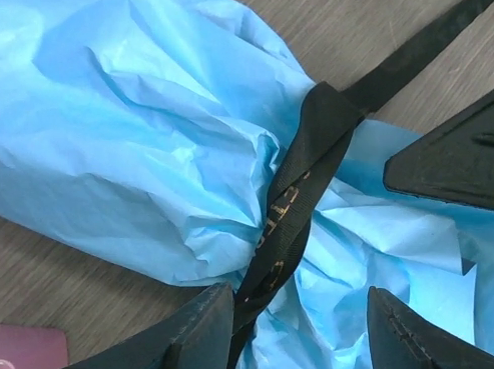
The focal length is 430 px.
Which way should the gripper drift, right or left, to steer clear of the blue paper wrap at pixel (100, 111)?
=> right
Splitting the image down the middle and listing items per half, on which half's list, right or left, does the pink box at pixel (9, 353) not appear?
=> right
If the image centre were the origin and the x-axis pointed left, would the pink box at pixel (9, 353)'s x value be positive or negative?
=> positive
